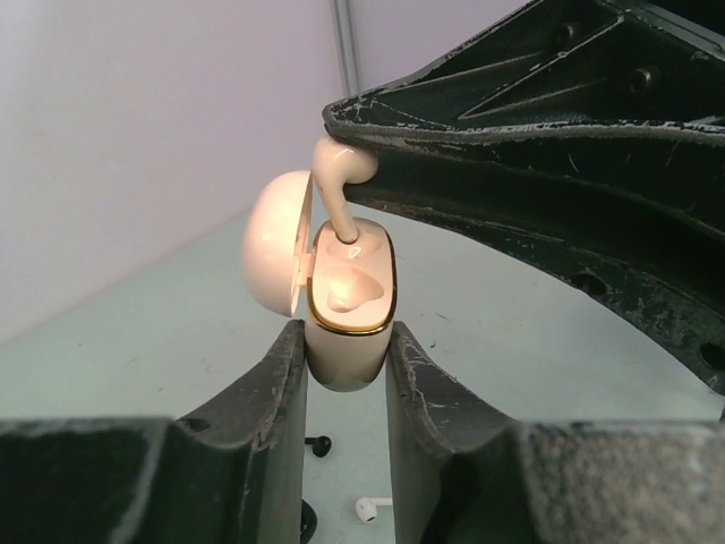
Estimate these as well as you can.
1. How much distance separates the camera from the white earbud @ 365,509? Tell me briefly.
Measured from the camera, the white earbud @ 365,509 is 14.6 in away.
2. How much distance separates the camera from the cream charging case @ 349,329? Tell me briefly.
Measured from the camera, the cream charging case @ 349,329 is 4.6 in away.
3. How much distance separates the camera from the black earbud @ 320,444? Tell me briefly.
Measured from the camera, the black earbud @ 320,444 is 16.9 in away.
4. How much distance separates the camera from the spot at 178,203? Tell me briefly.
Measured from the camera, the spot at 178,203 is 29.5 in away.
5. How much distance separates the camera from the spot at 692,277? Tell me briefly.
Measured from the camera, the spot at 692,277 is 4.5 in away.
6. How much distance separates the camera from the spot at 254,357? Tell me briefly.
Measured from the camera, the spot at 254,357 is 21.3 in away.
